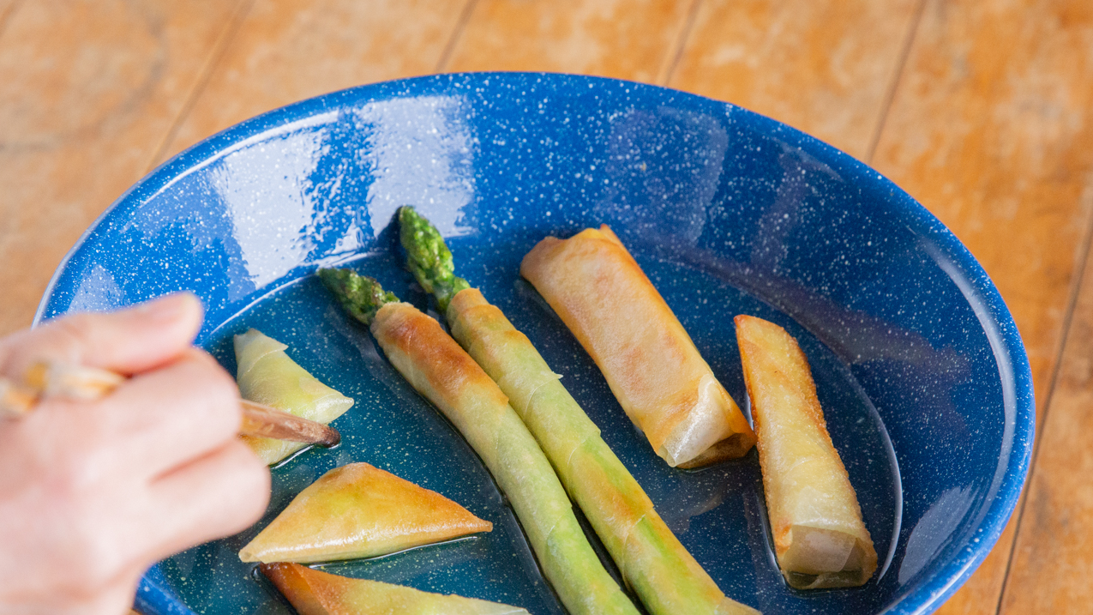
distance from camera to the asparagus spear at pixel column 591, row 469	49 cm
